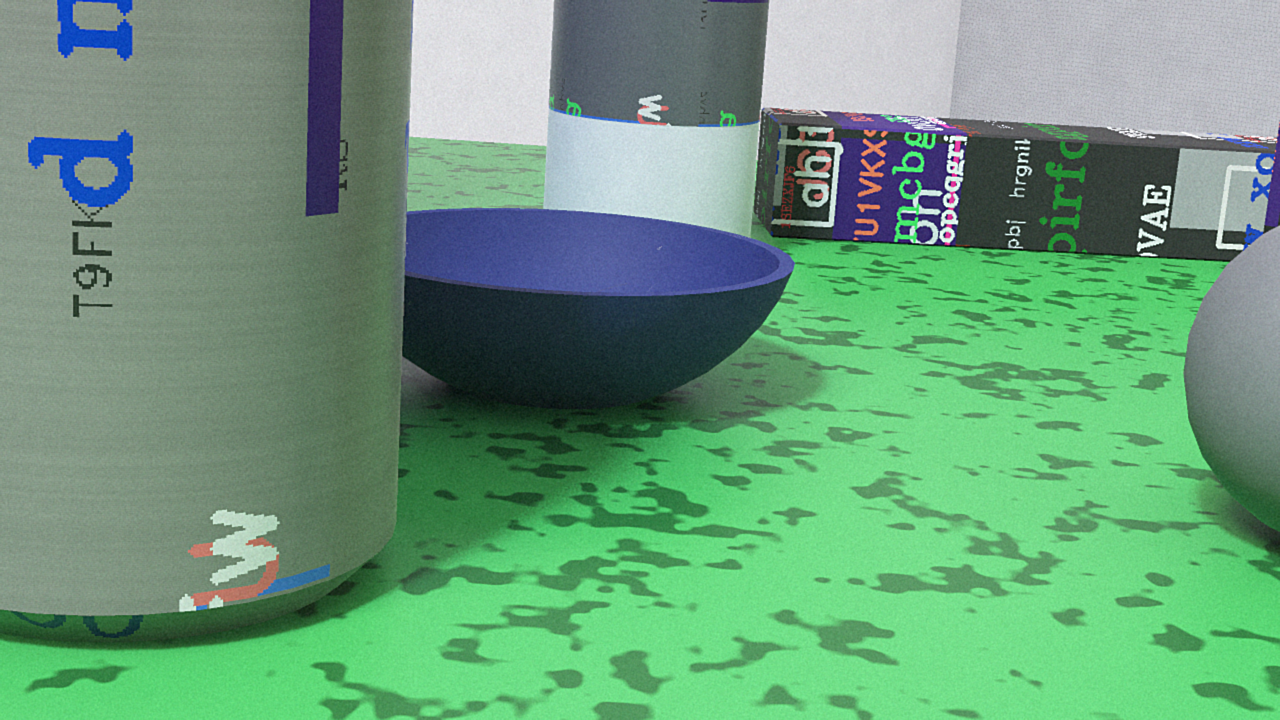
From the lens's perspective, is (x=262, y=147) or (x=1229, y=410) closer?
(x=262, y=147)

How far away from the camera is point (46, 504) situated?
216 millimetres

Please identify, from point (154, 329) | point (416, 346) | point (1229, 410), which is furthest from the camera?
point (416, 346)

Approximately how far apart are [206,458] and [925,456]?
0.155 metres

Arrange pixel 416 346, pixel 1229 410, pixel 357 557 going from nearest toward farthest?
pixel 357 557, pixel 1229 410, pixel 416 346

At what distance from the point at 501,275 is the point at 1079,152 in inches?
9.25

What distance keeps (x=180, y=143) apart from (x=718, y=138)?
0.291 meters

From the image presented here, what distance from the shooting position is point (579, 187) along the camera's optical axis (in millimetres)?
493

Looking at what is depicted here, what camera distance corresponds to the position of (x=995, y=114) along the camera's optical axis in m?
4.364

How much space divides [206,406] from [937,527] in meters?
0.128

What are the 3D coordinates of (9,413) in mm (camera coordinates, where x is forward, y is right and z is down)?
(214, -75, 6)

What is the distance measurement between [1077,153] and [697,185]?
13.9 centimetres

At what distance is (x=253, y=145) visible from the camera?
0.700 ft

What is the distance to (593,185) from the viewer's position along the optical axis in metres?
0.490

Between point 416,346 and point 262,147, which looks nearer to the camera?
point 262,147

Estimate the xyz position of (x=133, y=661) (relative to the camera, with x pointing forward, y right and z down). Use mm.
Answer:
(222, -63, 37)

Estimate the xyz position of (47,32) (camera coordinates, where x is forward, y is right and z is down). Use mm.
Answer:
(203, -67, -37)

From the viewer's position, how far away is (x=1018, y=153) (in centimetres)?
55.6

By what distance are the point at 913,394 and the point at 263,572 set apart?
18.4 cm

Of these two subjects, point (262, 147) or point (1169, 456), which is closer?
point (262, 147)

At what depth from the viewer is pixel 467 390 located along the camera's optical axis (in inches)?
13.72

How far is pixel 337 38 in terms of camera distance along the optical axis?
0.219 metres

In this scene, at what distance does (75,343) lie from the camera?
21.1cm
